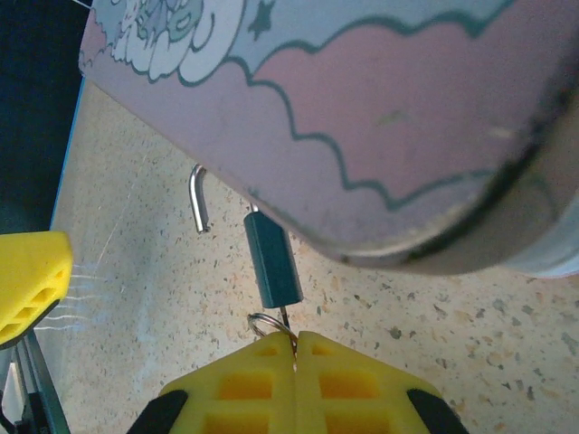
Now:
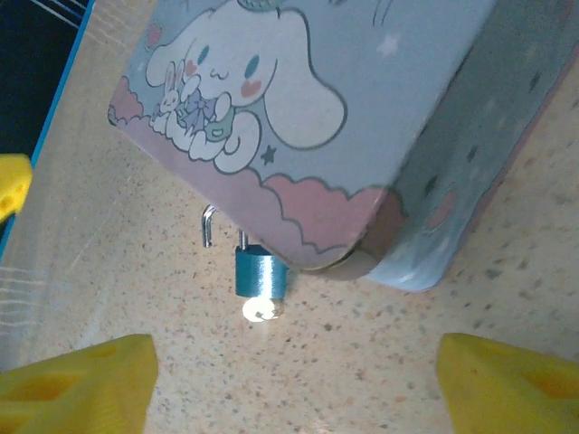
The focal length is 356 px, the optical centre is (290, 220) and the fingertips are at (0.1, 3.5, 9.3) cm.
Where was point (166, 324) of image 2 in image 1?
[189, 324]
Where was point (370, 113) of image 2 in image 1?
out of view
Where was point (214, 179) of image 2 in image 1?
[179, 101]
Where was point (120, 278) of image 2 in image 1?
[142, 270]
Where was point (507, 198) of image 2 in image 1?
out of view
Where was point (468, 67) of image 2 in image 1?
out of view
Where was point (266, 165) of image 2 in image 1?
[257, 39]
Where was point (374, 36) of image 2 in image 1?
out of view
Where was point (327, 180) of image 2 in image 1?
[396, 14]
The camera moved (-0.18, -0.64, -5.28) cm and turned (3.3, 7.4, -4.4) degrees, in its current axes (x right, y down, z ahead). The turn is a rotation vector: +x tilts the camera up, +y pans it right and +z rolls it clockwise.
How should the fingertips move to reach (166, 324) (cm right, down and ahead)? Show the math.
Same point in image 1: (189, 324)
Lens distortion: small
With the camera's turn undone = (189, 324) rotated by (-3.3, -7.4, 4.4) degrees = (125, 342)
Disparity in x = 125 − 166 = -41 px
Pixels from centre = 125 − 290 = -165 px
Depth = (focal length × move right − pixels from centre × move ahead) / disparity = (356 × (-0.18) − (-165) × (-5.28)) / (-41) = (-64.08 − 871.2) / (-41) = -935.28 / (-41) = 22.8 cm
Right of the camera = (x − centre x) × depth / focal length = (166 − 290) × 22.8 / 356 = -7.9 cm
Down from the camera = (y − centre y) × depth / focal length = (324 − 220) × 22.8 / 356 = 6.7 cm
Offset = (right, down, depth) − fingertips = (-7.9, 6.7, 22.8) − (0.1, 3.5, 9.3) = (-8.0, 3.2, 13.5) cm
Would the fingertips close on that exact spot? no
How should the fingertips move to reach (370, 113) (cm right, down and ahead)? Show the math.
Same point in image 1: out of view, so can't triangulate
Depth by eye ≈ 8.3 cm
Right of the camera = (x − centre x) × depth / focal length = (370 − 290) × 8.3 / 356 = 1.9 cm
Down from the camera = (y − centre y) × depth / focal length = (113 − 220) × 8.3 / 356 = -2.5 cm
Offset = (right, down, depth) − fingertips = (1.9, -2.5, 8.3) − (0.1, 3.5, 9.3) = (1.8, -6.0, -1.0) cm
Would the fingertips close on that exact spot? no
